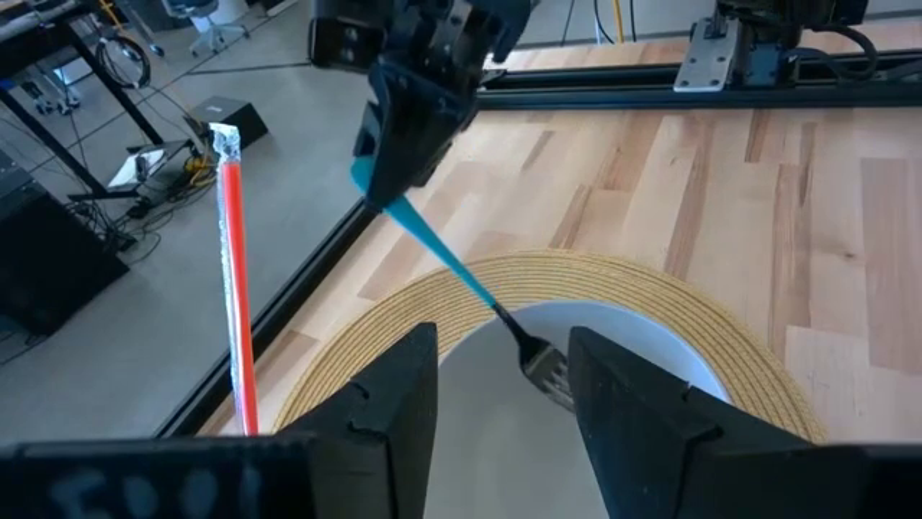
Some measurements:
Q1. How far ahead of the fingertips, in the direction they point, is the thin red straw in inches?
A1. About 3.0 inches.

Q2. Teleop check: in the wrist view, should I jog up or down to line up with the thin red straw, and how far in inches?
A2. Up 1.0 inches.

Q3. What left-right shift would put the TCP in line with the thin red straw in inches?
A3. Left 3.8 inches.

